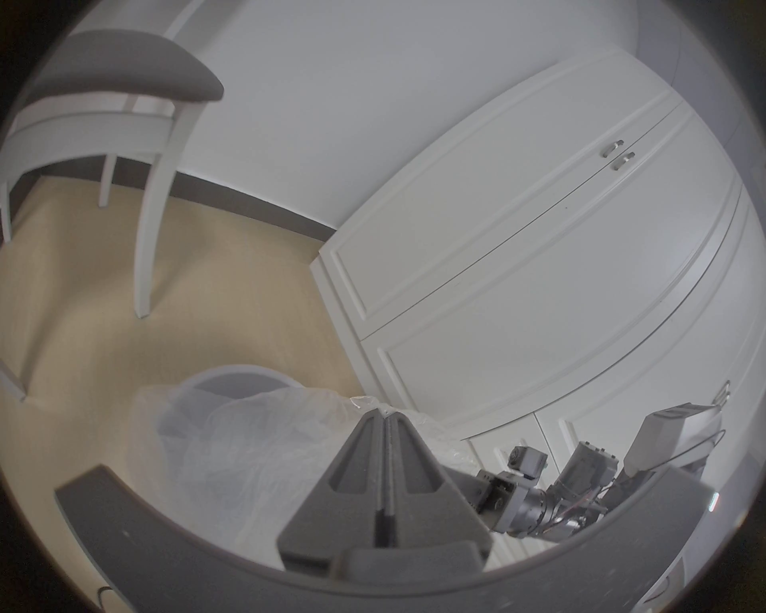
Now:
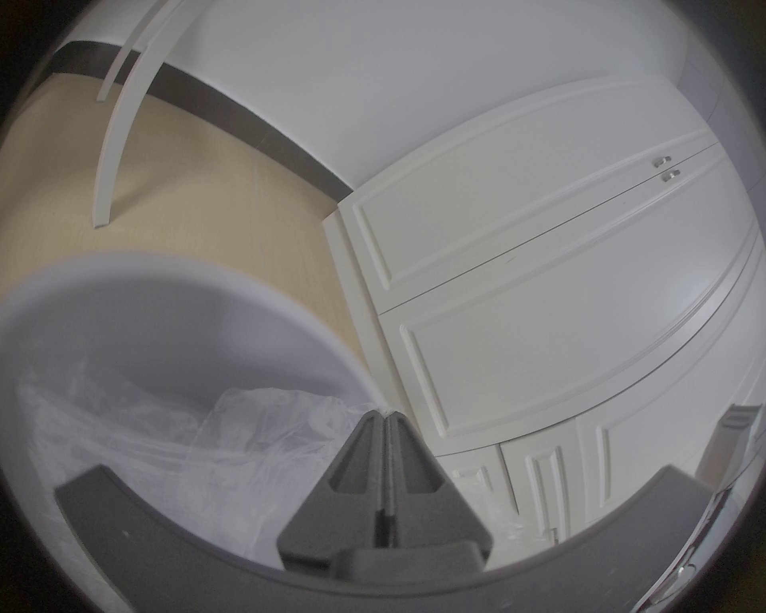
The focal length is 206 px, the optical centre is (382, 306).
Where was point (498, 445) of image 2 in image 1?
[468, 440]
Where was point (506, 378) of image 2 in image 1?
[465, 383]
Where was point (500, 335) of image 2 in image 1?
[455, 348]
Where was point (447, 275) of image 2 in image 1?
[408, 304]
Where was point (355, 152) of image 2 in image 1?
[328, 199]
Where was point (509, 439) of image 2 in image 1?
[477, 433]
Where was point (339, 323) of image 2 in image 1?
[331, 351]
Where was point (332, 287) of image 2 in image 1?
[323, 323]
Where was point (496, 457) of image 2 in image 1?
[469, 450]
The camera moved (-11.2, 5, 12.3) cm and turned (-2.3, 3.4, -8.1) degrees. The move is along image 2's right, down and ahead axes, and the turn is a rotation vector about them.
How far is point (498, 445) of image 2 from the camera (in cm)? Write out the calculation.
In image 1: (468, 440)
Lens distortion: too large to triangulate
Estimated depth ≈ 38.3 cm
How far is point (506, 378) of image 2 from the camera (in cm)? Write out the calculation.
In image 1: (465, 383)
Lens distortion: too large to triangulate
Estimated depth ≈ 39.4 cm
